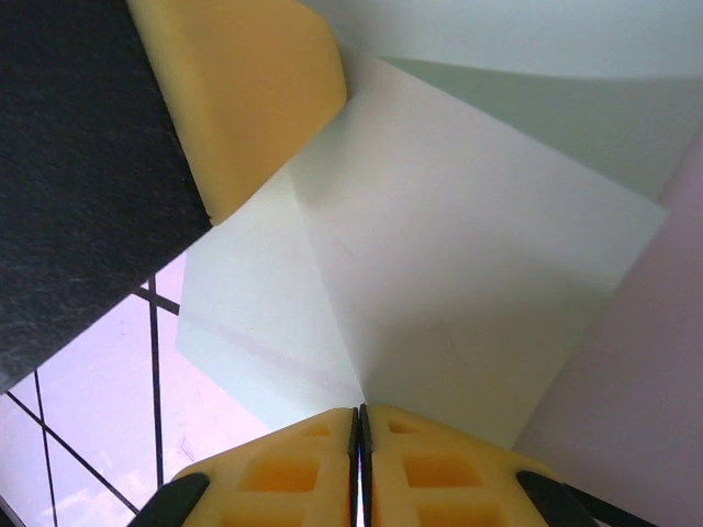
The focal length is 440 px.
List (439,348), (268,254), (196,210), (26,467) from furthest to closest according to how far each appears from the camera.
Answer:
1. (26,467)
2. (268,254)
3. (439,348)
4. (196,210)

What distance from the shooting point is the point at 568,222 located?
0.068 metres

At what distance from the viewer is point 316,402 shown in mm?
106

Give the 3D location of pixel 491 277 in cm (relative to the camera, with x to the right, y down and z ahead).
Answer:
(2.5, 0.2, 7.6)

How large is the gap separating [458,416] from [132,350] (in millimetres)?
119

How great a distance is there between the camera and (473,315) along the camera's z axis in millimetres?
80

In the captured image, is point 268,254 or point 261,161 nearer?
point 261,161

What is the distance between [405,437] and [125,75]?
0.067 meters

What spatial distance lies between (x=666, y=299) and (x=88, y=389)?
0.201 m

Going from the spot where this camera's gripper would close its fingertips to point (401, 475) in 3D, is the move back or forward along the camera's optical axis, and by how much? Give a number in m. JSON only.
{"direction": "back", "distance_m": 0.030}

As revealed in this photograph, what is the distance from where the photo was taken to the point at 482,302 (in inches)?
3.08

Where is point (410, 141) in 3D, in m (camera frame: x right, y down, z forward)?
(0.011, -0.023, 0.080)

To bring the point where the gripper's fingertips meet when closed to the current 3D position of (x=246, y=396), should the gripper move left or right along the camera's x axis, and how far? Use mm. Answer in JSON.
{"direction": "left", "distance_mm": 31}

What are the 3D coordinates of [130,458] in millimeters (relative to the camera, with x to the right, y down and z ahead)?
(-88, 76, 171)

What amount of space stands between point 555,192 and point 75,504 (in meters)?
0.261

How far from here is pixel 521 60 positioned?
67 millimetres

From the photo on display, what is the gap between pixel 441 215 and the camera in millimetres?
79

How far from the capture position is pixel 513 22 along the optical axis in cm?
6.6

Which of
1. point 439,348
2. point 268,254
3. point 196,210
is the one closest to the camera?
point 196,210

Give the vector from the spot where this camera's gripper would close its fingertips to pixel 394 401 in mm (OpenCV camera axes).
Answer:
(7, -6, 0)

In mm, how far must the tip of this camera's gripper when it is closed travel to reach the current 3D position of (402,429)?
17

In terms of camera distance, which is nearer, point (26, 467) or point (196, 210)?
point (196, 210)

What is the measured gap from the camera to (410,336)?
8.8 cm

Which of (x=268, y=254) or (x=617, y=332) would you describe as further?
(x=268, y=254)

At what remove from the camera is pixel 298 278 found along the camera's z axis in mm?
102

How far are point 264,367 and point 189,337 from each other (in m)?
0.031

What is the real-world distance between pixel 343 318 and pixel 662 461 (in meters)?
0.062
